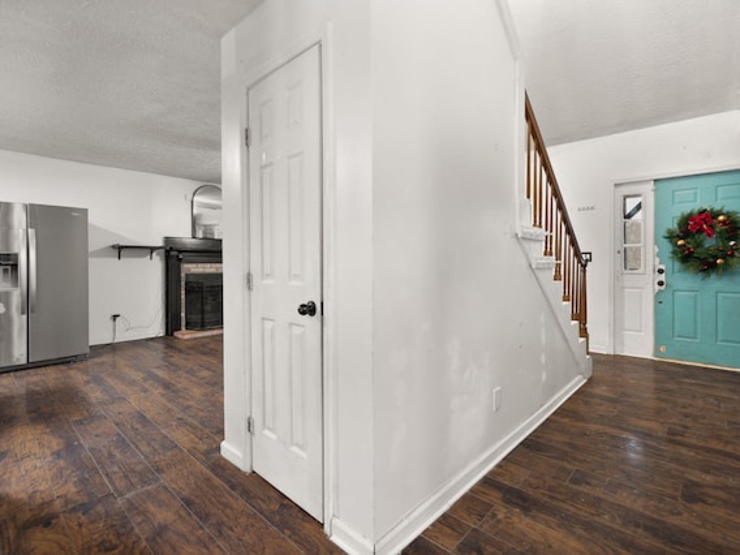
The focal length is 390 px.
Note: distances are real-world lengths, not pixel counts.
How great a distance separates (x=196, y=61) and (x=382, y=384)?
2538 millimetres

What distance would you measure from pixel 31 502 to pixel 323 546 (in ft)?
4.64

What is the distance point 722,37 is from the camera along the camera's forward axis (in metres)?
2.67

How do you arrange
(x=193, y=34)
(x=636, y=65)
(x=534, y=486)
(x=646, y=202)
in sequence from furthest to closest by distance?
(x=646, y=202) > (x=636, y=65) > (x=193, y=34) > (x=534, y=486)

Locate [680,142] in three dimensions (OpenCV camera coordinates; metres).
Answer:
(3.20, -1.38, 3.88)

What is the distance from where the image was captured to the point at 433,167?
165cm

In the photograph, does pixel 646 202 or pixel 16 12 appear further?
pixel 646 202

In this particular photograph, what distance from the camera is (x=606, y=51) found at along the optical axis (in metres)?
2.96

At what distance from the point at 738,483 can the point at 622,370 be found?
2034 millimetres

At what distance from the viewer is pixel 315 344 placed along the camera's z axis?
163 cm

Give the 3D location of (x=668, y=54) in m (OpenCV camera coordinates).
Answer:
(2.28, -1.70, 2.89)

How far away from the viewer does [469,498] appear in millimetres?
1779

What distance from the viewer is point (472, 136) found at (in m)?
1.92

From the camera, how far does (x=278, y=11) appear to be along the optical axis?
180 centimetres

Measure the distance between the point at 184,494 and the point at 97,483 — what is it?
489 millimetres

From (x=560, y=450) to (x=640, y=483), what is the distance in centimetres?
42

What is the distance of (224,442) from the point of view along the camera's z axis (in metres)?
2.22

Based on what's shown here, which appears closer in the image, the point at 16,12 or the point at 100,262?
the point at 16,12

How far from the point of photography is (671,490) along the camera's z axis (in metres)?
1.77

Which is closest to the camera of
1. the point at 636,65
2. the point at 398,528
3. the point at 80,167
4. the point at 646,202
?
the point at 398,528

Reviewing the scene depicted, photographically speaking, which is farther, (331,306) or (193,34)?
(193,34)

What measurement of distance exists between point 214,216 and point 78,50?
404 cm

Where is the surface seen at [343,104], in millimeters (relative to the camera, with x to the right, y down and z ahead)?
(-97, -645, 1464)
